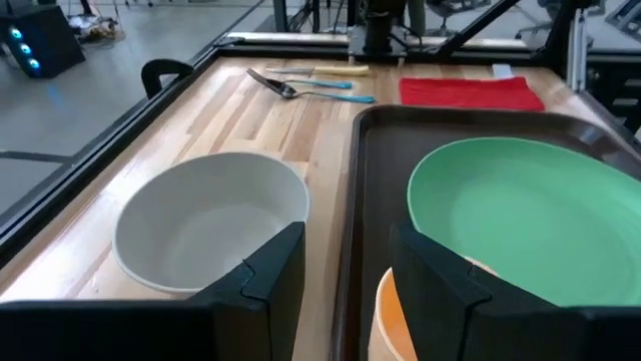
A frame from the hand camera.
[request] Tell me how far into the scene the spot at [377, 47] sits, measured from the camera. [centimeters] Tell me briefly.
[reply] The spot at [377, 47] sits 70.9 cm from the camera.
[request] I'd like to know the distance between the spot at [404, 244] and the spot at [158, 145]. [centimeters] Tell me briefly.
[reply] From the spot at [404, 244] to the spot at [158, 145] it is 48.5 cm.
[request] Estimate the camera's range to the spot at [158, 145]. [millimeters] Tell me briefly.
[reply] The camera is separated from the spot at [158, 145] by 487 mm.
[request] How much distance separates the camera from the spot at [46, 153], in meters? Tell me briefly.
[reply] The distance between the lens and the spot at [46, 153] is 1.997 m.
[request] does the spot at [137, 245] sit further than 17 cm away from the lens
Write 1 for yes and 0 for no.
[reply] 1
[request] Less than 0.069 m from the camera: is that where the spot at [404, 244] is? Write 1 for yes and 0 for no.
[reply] 0
